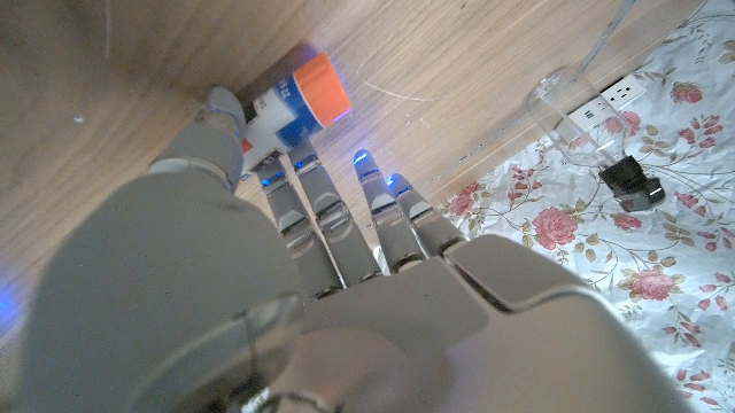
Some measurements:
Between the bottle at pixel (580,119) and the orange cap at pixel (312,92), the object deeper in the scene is the bottle.
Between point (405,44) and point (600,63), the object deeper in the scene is point (600,63).
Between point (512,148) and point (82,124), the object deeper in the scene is point (512,148).
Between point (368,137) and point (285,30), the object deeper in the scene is point (368,137).
